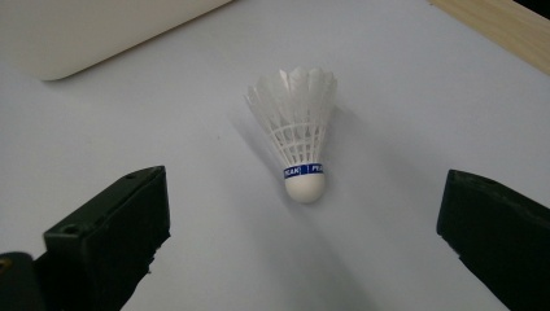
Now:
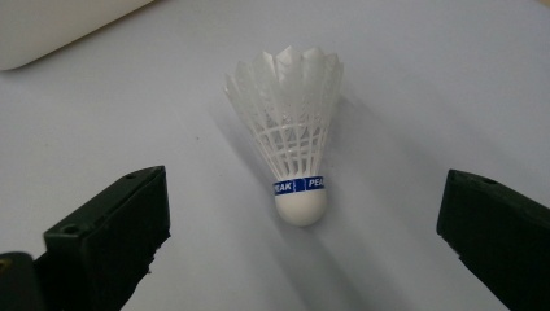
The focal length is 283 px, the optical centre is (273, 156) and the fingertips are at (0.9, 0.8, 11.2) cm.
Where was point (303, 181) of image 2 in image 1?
[307, 167]
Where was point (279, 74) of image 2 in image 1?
[291, 86]
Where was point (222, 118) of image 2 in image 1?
[239, 122]
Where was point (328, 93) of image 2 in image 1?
[326, 101]
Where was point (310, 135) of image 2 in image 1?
[313, 132]
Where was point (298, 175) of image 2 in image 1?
[304, 162]
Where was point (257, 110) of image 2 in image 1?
[273, 113]
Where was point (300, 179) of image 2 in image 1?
[304, 165]
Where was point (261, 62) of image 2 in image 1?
[278, 77]
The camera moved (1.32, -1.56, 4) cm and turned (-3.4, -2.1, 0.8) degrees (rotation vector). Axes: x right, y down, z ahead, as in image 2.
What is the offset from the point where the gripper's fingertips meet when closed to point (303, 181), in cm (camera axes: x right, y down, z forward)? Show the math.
Same point in image 1: (307, 167)
Lens distortion: small
Corrected for the turn = (307, 167) rotated by (3.4, 2.1, -0.8) degrees = (318, 150)
Parallax in y = 150 - 181 = -31 px
Pixels from centre = 150 - 156 = -6 px
Depth = (focal length · move down - pixels from centre · move ahead) / parallax = (283 · (-1.56) - (-6) · 4) / (-31) = (-441.48 - (-24)) / (-31) = -417.48 / (-31) = 13.5 cm
Right of the camera = (x - centre x) · depth / focal length = (303 - 273) · 13.5 / 283 = 1.4 cm
Down from the camera = (y - centre y) · depth / focal length = (181 - 156) · 13.5 / 283 = 1.2 cm
Offset = (right, down, depth) - fingertips = (1.4, 1.2, 13.5) - (0.9, 0.8, 11.2) = (0.5, 0.4, 2.3) cm
Between the fingers? no
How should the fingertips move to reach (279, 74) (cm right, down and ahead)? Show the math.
Same point in image 1: (291, 86)
Lens distortion: small
Corrected for the turn = (291, 86) rotated by (3.4, 2.1, -0.8) degrees = (301, 67)
Parallax in x = 301 - 279 = 22 px
Pixels from centre = 301 - 273 = 28 px
Depth = (focal length · move right - pixels from centre · move ahead) / parallax = (283 · 1.32 - 28 · 4) / 22 = (373.56 - 112) / 22 = 261.56 / 22 = 11.9 cm
Right of the camera = (x - centre x) · depth / focal length = (279 - 273) · 11.9 / 283 = 0.3 cm
Down from the camera = (y - centre y) · depth / focal length = (74 - 156) · 11.9 / 283 = -3.4 cm
Offset = (right, down, depth) - fingertips = (0.3, -3.4, 11.9) - (0.9, 0.8, 11.2) = (-0.6, -4.2, 0.7) cm
Between the fingers? no
